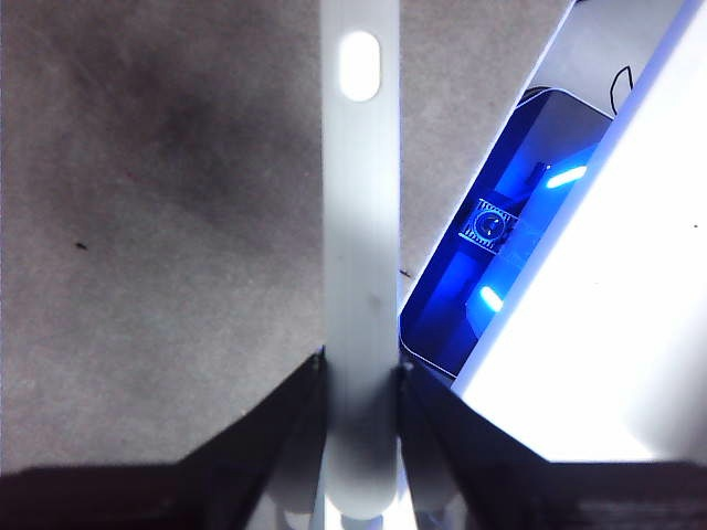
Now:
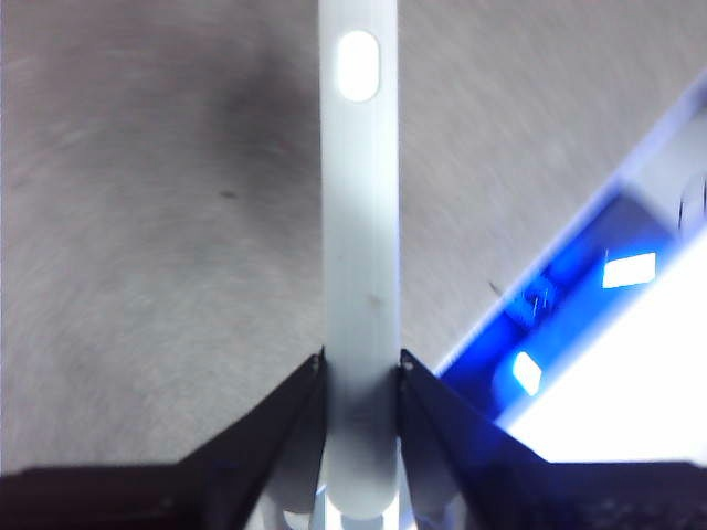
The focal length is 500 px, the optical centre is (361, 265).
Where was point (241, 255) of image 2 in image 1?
[117, 308]
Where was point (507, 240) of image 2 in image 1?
[402, 218]
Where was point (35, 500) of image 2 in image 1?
on the gripper
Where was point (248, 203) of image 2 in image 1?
[107, 249]
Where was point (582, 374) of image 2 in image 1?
[514, 339]
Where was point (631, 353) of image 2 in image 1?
[559, 305]
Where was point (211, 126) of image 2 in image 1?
[38, 172]
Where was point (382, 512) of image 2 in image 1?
moved
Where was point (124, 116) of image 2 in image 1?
out of view
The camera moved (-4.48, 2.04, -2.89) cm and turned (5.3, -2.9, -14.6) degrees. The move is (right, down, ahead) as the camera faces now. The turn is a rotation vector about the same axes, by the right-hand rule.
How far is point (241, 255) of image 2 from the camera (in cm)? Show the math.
In image 1: (117, 308)
Lens distortion: small
Without the rotation = (117, 308) rotated by (-5.3, 2.9, 14.6) degrees = (137, 294)
Disparity in x = 137 - 241 = -104 px
Pixels from centre = 137 - 361 = -224 px
Depth = (focal length · move right - pixels from centre · move ahead) / disparity = (500 · (-4.48) - (-224) · (-2.89)) / (-104) = (-2240 - 647.36) / (-104) = -2887.36 / (-104) = 27.8 cm
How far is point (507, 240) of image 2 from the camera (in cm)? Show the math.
In image 1: (402, 218)
Lens distortion: small
Without the rotation = (402, 218) rotated by (-5.3, 2.9, 14.6) degrees = (432, 279)
Disparity in x = 432 - 507 = -75 px
Pixels from centre = 432 - 361 = 71 px
Depth = (focal length · move right - pixels from centre · move ahead) / disparity = (500 · (-4.48) - 71 · (-2.89)) / (-75) = (-2240 - (-205.19)) / (-75) = -2034.81 / (-75) = 27.1 cm
